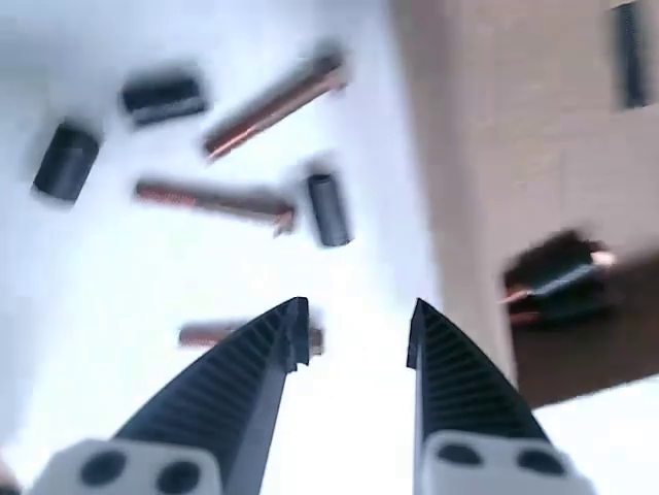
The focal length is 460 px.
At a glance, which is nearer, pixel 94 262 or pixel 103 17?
pixel 103 17

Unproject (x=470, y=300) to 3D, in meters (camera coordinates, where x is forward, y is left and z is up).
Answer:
(0.229, -0.065, -0.026)

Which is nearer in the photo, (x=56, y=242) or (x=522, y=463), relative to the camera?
(x=522, y=463)

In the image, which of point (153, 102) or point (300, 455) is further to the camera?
point (300, 455)

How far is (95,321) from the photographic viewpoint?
0.746 ft

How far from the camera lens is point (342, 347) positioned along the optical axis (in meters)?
0.253

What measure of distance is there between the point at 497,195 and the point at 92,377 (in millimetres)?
227

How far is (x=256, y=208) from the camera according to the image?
22.4cm

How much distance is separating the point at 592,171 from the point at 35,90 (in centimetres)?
26.7

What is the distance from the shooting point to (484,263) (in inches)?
7.70

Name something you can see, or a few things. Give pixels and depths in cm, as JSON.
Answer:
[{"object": "box", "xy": [515, 125], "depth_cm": 23.2}, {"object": "sleeve", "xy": [327, 209], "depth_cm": 21.5}]

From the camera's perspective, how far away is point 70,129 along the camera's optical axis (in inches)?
7.55

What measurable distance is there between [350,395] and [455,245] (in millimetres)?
105

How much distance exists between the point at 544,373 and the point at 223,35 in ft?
0.717

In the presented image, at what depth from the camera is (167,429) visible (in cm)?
8.3

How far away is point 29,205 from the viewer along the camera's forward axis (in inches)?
8.17

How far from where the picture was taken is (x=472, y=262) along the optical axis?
0.695 ft

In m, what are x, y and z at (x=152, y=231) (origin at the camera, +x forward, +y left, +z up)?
(0.219, 0.088, 0.008)
